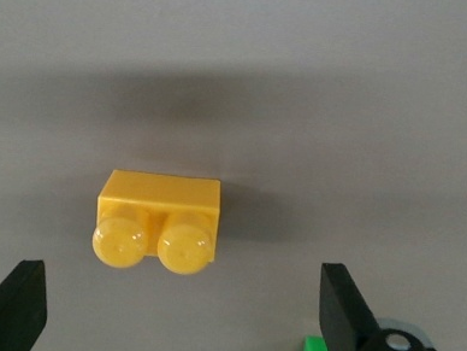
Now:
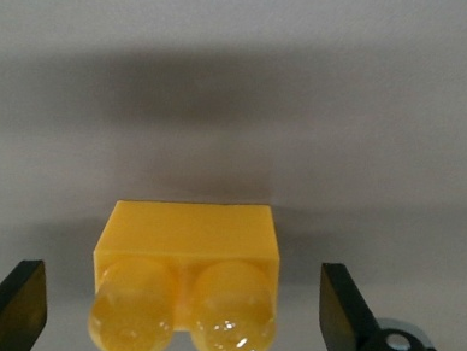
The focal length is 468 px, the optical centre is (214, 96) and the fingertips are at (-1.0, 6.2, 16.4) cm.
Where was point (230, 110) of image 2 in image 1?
[200, 111]
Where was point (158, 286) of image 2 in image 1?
[139, 223]
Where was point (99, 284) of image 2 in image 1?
[99, 218]
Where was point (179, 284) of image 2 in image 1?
[153, 222]
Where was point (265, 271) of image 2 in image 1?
[210, 219]
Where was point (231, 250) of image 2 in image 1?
[189, 204]
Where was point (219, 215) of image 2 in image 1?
[184, 183]
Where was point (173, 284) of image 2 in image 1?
[149, 223]
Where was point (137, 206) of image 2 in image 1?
[128, 174]
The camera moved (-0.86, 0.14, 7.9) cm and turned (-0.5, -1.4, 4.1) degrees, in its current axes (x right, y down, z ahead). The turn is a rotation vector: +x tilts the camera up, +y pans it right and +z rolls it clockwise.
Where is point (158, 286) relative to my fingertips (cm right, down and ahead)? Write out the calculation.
In image 1: (139, 223)
Lens distortion: small
With the camera's turn undone = (139, 223) rotated by (0.5, 1.4, -4.1) degrees = (160, 223)
Shift in y = 223 - 286 = -63 px
Pixels from centre = 223 - 96 = 127 px
Depth = (focal length * move down - pixels from centre * move ahead) / shift = (468 * 0.14 - 127 * 7.9) / (-63) = (65.52 - 1003.3) / (-63) = -937.78 / (-63) = 14.9 cm
Right of the camera = (x - centre x) * depth / focal length = (158 - 214) * 14.9 / 468 = -1.8 cm
Down from the camera = (y - centre y) * depth / focal length = (286 - 96) * 14.9 / 468 = 6.0 cm
From the fingertips = (right, down, depth) - fingertips = (-1.8, 6.0, 14.9) - (-1.0, 6.2, 16.4) = (-0.8, -0.2, -1.5) cm
Is that point where the fingertips would close? yes
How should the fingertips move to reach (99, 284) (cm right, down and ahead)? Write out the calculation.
In image 1: (99, 218)
Lens distortion: small
With the camera's turn undone = (99, 218) rotated by (0.5, 1.4, -4.1) degrees = (120, 220)
Shift in y = 220 - 284 = -64 px
Pixels from centre = 220 - 96 = 124 px
Depth = (focal length * move down - pixels from centre * move ahead) / shift = (468 * 0.14 - 124 * 7.9) / (-64) = (65.52 - 979.6) / (-64) = -914.08 / (-64) = 14.3 cm
Right of the camera = (x - centre x) * depth / focal length = (99 - 214) * 14.3 / 468 = -3.5 cm
Down from the camera = (y - centre y) * depth / focal length = (284 - 96) * 14.3 / 468 = 5.7 cm
From the fingertips = (right, down, depth) - fingertips = (-3.5, 5.7, 14.3) - (-1.0, 6.2, 16.4) = (-2.5, -0.5, -2.1) cm
Is that point where the fingertips would close? maybe
